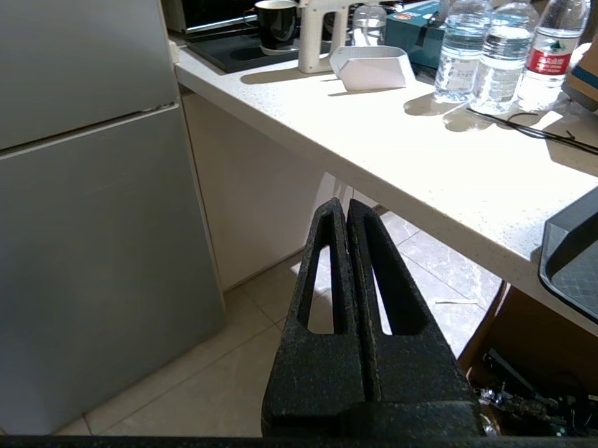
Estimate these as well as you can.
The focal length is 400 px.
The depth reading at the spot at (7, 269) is thirty-one inches.
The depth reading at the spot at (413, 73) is thirty-two inches.
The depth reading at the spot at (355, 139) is twenty-four inches.
